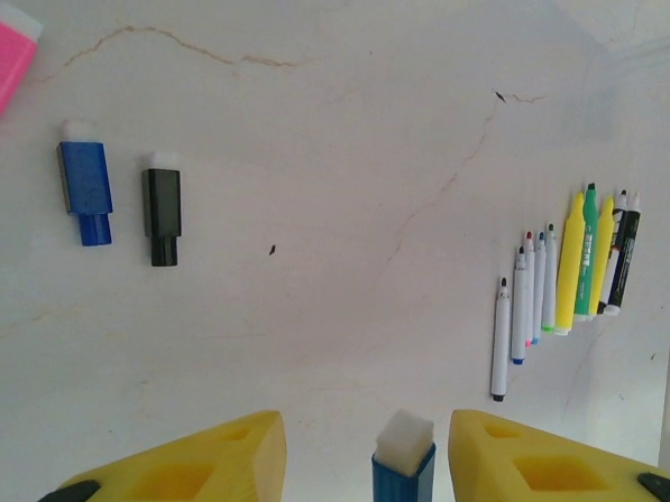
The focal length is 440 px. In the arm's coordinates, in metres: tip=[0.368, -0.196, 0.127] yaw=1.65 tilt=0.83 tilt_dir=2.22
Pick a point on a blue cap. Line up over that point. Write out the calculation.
Blue cap: pixel (402, 499)
Going straight down, the gripper lands at: (367, 432)
Gap right in the image ≈ 0.003 m
Gap up in the image ≈ -0.013 m
Image right, in the arm's axes = (cos(yaw), sin(yaw)) = (cos(1.65), sin(1.65)) = (-0.079, 0.997)
Image up, in the arm's axes = (-sin(yaw), cos(yaw)) = (-0.997, -0.079)
Move = gap right × image right + gap up × image up = 0.003 × (-0.079, 0.997) + (-0.013) × (-0.997, -0.079) = (0.013, 0.004) m
New position = tip + move = (0.368, -0.196) + (0.013, 0.004) = (0.381, -0.192) m
Distance to move = √(0.013² + 0.004²) = 0.014 m
Already lined up (within 0.02 m)? 0.014 < 0.02, so yes
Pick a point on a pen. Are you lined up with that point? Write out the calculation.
Pen: pixel (502, 319)
Going straight down, the gripper lands at: (367, 432)
Gap right in the image ≈ 0.223 m
Gap up in the image ≈ -0.013 m, after correcting for the viewing angle (in raw pixels, the point is above the landing spot)
Image right, in the arm's axes = (cos(yaw), sin(yaw)) = (cos(1.65), sin(1.65)) = (-0.079, 0.997)
Image up, in the arm's axes = (-sin(yaw), cos(yaw)) = (-0.997, -0.079)
Move = gap right × image right + gap up × image up = 0.223 × (-0.079, 0.997) + (-0.013) × (-0.997, -0.079) = (-0.005, 0.223) m
New position = tip + move = (0.368, -0.196) + (-0.005, 0.223) = (0.363, 0.027) m
Distance to move = √((-0.005)² + 0.223²) = 0.223 m
Lined up (within 0.02 m)? 0.223 ≥ 0.02, so no
